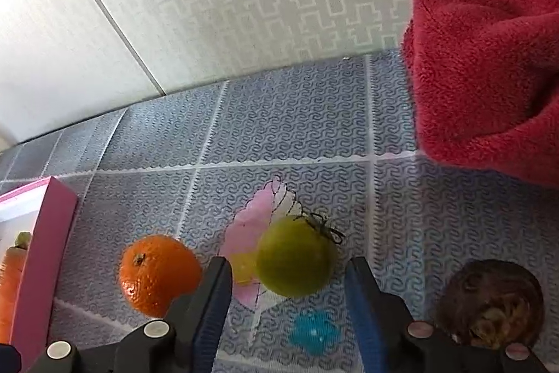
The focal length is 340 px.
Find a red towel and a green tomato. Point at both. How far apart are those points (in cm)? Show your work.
Red towel: pixel (500, 53), depth ≈ 10.4 cm
Green tomato: pixel (296, 256), depth ≈ 12.1 cm
Difference in the image plane ≈ 11.0 cm
Depth difference = 12.1 - 10.4 = 1.7 cm
Distance = √(difference in the image plane² + depth difference²) = √(11.0² + 1.7²) = 11.1 cm
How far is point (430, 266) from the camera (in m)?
0.126
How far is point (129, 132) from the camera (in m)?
0.252
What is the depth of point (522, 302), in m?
0.088
